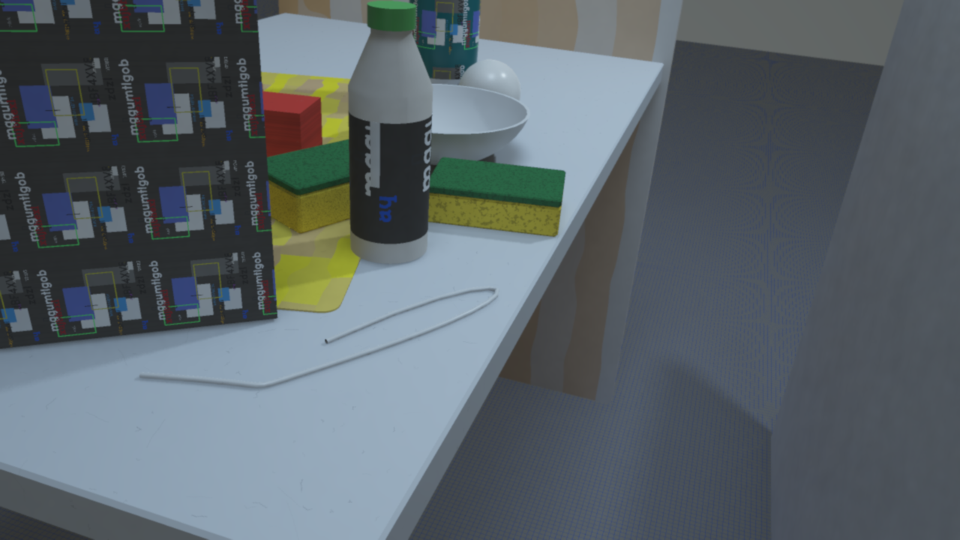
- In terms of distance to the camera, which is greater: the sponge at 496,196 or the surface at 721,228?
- The surface at 721,228.
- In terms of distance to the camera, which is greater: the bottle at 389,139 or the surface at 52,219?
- The bottle at 389,139.
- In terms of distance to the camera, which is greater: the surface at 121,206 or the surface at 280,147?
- The surface at 280,147.
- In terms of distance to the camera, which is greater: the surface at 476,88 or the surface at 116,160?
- The surface at 476,88.
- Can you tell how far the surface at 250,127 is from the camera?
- 40 cm.
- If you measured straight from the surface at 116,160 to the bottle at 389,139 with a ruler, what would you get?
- 16 cm.
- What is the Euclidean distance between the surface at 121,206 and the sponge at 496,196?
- 27 cm.
